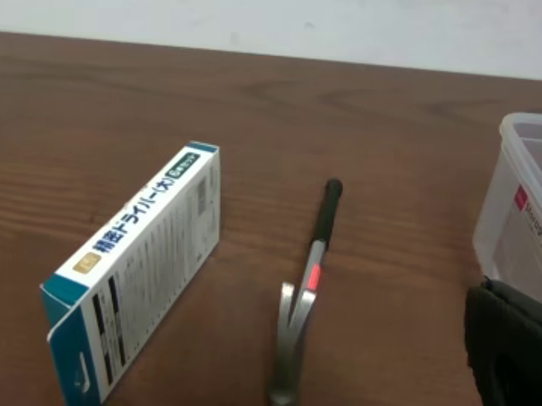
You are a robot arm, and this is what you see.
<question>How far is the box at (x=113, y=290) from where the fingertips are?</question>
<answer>145 millimetres</answer>
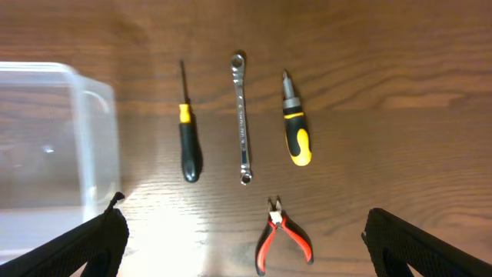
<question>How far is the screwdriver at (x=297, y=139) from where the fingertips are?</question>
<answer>223 millimetres</answer>
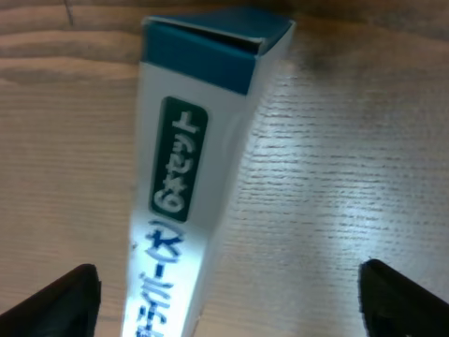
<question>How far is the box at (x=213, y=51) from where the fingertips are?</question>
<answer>71 millimetres</answer>
